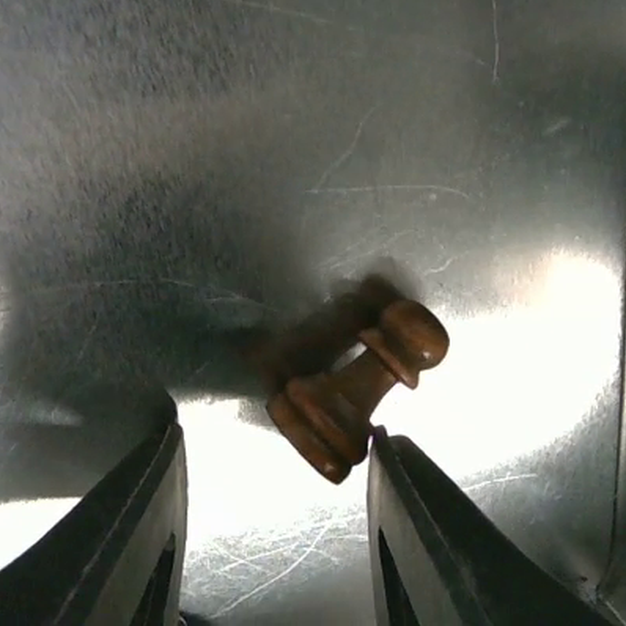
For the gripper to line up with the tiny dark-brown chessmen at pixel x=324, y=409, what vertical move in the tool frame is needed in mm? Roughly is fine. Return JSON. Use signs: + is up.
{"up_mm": 15}
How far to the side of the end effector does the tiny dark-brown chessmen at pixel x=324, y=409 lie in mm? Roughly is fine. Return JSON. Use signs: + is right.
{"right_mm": 6}
